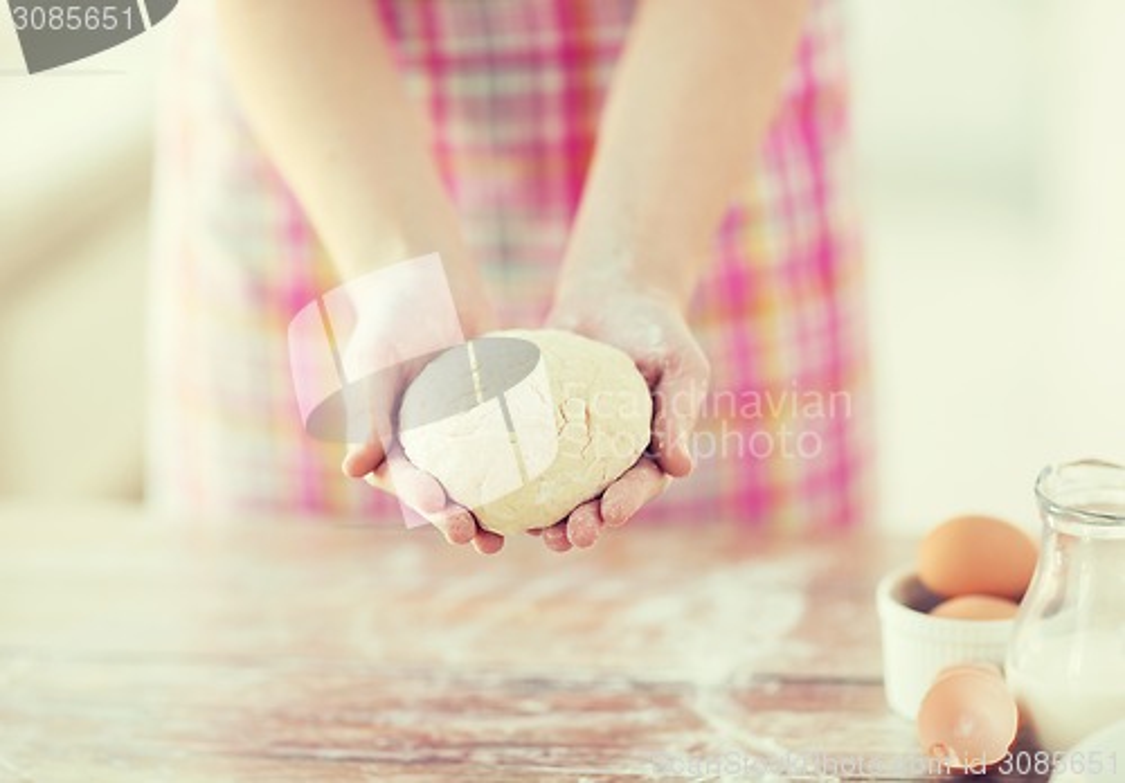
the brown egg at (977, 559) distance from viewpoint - 1.17 meters.
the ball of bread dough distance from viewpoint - 1.10 meters.
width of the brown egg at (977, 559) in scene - 0.04 meters.
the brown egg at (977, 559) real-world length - 0.06 meters.
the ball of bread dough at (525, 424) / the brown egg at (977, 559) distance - 0.25 meters.
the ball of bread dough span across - 0.12 meters.
